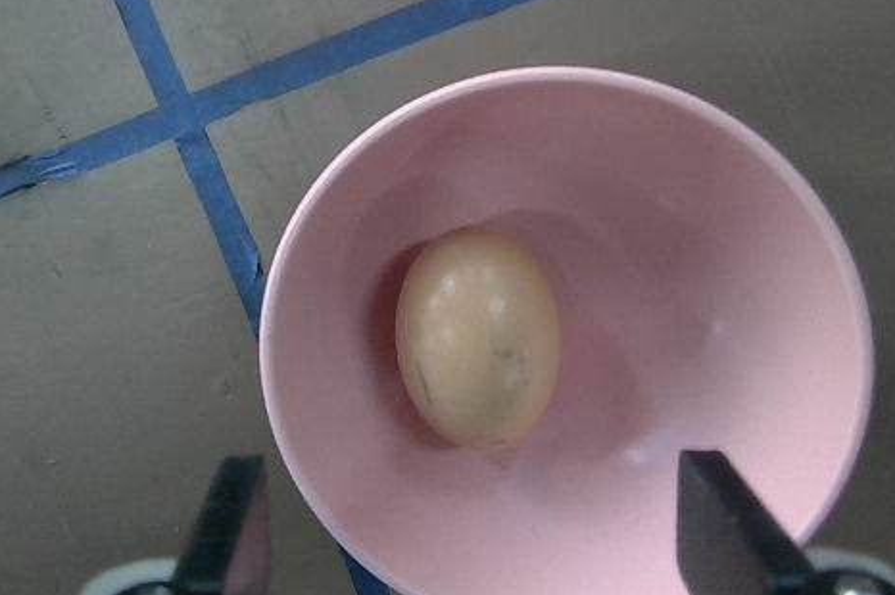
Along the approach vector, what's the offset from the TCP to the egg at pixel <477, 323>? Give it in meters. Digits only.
0.061

